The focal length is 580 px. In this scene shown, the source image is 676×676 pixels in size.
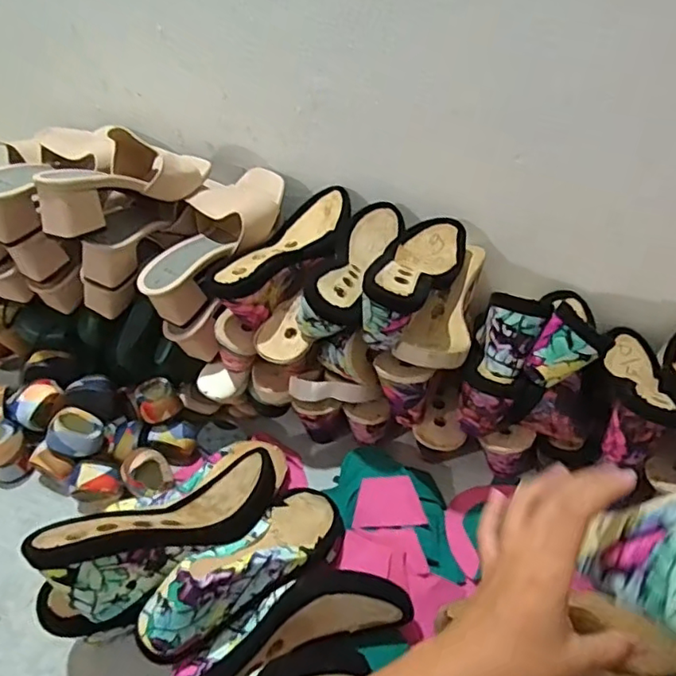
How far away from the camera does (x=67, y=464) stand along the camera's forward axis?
0.691 m

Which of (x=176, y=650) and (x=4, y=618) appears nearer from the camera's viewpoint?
(x=176, y=650)

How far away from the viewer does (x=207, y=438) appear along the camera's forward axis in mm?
716

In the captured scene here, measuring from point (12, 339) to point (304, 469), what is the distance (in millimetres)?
459

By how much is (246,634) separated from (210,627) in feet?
0.110

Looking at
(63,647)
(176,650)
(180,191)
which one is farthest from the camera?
(180,191)

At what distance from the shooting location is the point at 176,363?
2.405 feet

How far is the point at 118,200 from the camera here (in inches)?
28.12

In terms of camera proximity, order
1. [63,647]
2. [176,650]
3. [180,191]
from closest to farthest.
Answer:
[176,650], [63,647], [180,191]

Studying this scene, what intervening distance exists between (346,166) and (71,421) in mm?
455

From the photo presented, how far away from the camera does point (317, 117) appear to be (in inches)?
26.94

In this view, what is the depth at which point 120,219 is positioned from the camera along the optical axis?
65.4cm

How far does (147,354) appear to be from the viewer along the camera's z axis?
28.24 inches

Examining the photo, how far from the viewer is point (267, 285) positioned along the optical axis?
2.060 ft

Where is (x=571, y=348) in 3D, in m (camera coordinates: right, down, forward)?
(0.218, 0.010, 0.541)

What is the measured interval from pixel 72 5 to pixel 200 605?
69.6cm

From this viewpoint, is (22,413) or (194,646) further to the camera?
(22,413)

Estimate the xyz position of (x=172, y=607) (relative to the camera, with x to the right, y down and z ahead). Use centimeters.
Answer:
(-14.2, 23.1, 49.6)

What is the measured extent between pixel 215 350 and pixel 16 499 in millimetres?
312

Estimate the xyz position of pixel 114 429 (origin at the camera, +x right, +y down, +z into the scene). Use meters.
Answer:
(-0.284, 0.117, 0.736)

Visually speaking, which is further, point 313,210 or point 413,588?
point 313,210

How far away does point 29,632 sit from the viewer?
57.1cm

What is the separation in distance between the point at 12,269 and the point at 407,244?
0.476 meters
